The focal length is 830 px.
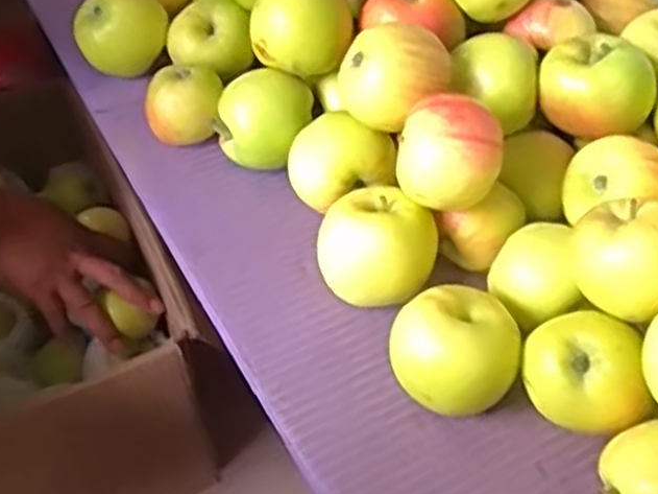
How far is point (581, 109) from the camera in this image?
1.618 feet

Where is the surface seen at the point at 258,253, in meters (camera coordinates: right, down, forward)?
(-0.044, 0.004, 0.520)

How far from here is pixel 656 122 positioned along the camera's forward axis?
50.1 centimetres

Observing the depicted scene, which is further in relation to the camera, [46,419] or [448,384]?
[46,419]

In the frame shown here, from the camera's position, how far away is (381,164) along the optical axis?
507mm

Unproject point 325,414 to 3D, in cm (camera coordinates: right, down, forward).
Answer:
(-0.2, 8.8, 44.7)

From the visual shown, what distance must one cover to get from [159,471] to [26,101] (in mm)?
456

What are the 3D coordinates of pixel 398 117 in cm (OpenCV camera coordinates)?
(4.0, -7.4, 47.7)

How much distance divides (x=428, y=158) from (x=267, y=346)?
140 mm

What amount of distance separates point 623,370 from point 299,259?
202 mm

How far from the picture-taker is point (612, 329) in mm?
410

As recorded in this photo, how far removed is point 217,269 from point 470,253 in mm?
155

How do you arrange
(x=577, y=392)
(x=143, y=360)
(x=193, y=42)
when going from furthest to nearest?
(x=143, y=360) → (x=193, y=42) → (x=577, y=392)

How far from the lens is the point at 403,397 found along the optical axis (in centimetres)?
45.6

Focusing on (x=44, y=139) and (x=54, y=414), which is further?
(x=44, y=139)

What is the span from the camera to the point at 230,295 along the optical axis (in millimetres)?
506

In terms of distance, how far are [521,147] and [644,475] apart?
223mm

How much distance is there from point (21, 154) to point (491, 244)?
0.647 m

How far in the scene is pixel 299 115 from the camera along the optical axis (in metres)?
0.532

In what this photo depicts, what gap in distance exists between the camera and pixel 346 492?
419mm

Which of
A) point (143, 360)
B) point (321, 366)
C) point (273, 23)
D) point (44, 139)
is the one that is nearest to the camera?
point (321, 366)

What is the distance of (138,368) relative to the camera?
0.667 metres

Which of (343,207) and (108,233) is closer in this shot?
(343,207)
